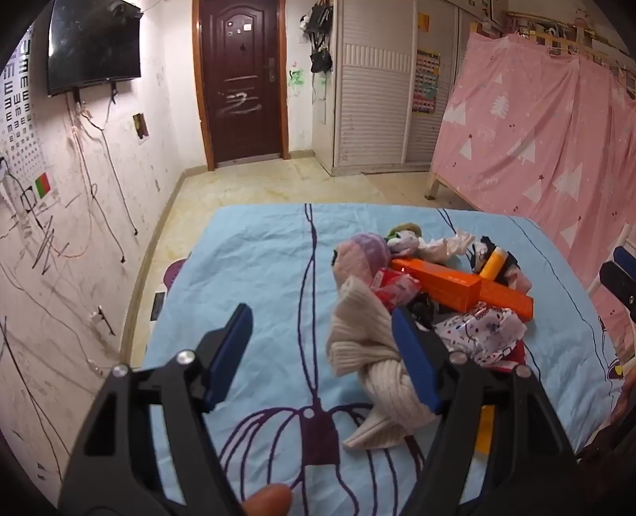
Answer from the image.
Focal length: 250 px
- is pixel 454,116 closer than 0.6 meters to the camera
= no
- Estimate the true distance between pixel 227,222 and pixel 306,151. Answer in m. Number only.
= 2.51
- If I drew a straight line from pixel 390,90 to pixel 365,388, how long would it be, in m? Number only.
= 2.30
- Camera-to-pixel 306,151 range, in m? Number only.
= 2.58
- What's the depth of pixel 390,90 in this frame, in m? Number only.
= 1.77
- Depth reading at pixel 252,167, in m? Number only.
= 2.38
